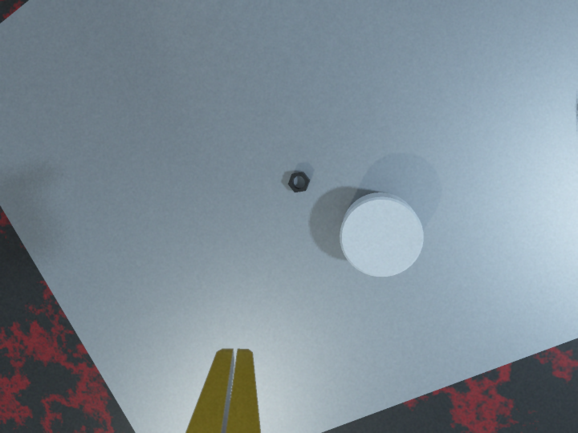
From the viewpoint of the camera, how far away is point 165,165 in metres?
0.30

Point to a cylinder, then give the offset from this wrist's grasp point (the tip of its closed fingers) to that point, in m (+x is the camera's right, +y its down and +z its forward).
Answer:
[381,235], offset (0.069, -0.020, 0.159)

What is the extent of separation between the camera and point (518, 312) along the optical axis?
0.888 ft

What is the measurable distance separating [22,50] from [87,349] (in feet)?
0.78

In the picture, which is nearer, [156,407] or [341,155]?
[341,155]

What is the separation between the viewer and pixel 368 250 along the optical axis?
25.4 cm

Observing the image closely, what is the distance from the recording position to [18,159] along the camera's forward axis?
1.048 feet

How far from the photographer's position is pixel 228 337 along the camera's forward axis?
0.31 meters

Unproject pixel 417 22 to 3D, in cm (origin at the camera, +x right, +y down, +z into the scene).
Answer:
(7.9, -12.0, 25.2)

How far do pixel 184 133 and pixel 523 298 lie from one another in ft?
0.84

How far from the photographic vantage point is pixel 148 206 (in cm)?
30.6

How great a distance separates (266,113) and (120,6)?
5.02 inches

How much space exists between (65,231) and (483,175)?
31.0cm

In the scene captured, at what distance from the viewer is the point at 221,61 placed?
0.28 meters

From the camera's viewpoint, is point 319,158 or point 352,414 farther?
point 352,414

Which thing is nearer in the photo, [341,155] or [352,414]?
[341,155]

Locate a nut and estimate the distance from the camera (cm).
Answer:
(293, 185), 27.9 cm

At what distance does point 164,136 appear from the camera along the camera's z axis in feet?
0.97

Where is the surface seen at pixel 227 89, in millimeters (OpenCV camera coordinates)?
(-42, -88, 281)
